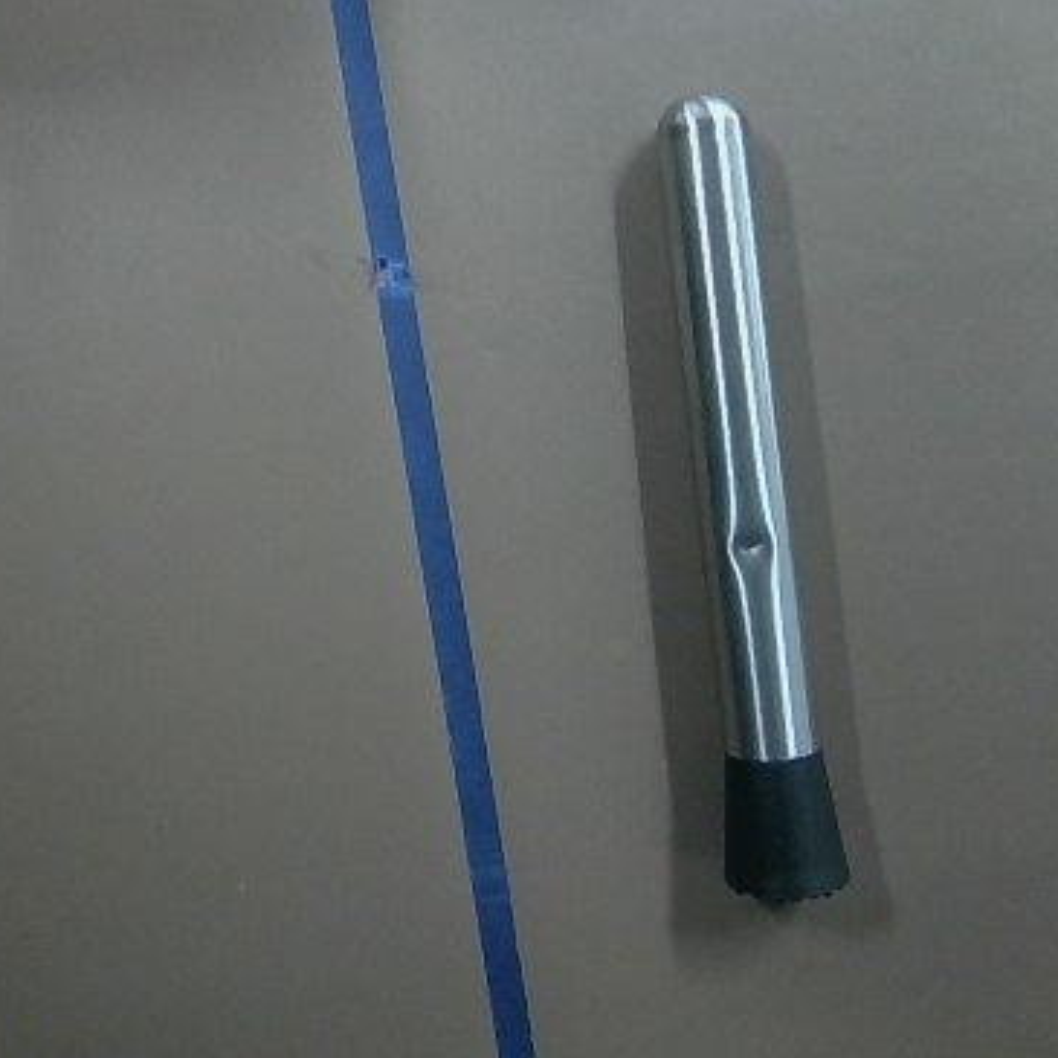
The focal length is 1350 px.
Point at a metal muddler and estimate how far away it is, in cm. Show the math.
Pixel: (786, 856)
Opposite edges: (678, 105), (791, 900)
Size in the image = sqrt((791 - 678)**2 + (900 - 105)**2) = 803 px
Real size ~ 20.6 cm
Depth = focal length * real size / size in the image = 1350 * 20.6 / 803 = 34.6 cm
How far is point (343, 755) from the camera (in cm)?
36.7
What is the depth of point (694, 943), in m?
0.368
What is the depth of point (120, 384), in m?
0.365
